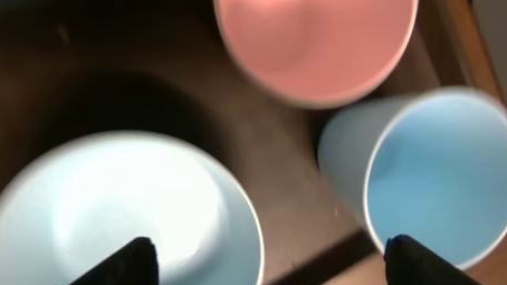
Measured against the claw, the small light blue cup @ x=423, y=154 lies right.
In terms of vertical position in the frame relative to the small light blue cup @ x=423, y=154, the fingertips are further down.
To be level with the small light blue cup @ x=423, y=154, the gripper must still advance 0.10 metres.
